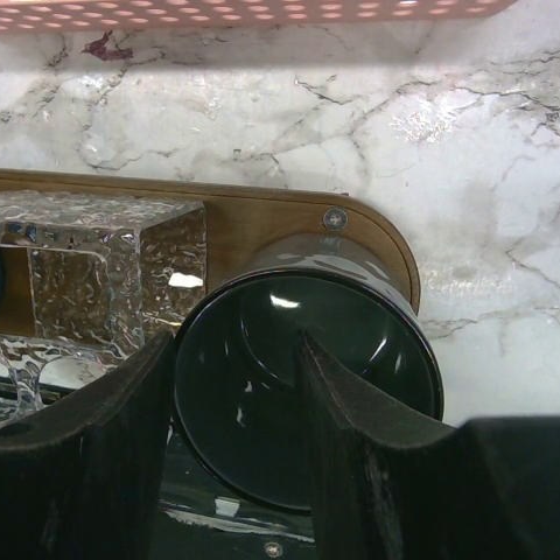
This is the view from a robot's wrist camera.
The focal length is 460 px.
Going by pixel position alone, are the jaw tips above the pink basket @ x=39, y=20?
no
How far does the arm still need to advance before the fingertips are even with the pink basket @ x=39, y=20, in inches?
6 inches
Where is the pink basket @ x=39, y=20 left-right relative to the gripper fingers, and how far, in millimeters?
91 millimeters to the left
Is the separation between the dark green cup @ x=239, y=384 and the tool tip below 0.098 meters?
yes
